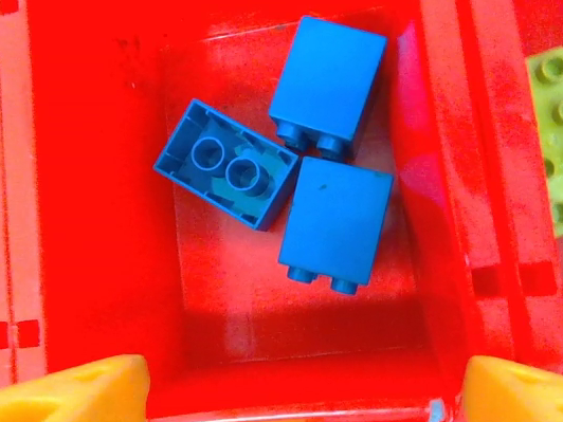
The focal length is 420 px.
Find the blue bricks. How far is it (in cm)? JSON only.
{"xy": [329, 71], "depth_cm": 14.4}
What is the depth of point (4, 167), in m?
0.109
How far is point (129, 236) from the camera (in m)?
0.148
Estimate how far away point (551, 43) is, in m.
0.165
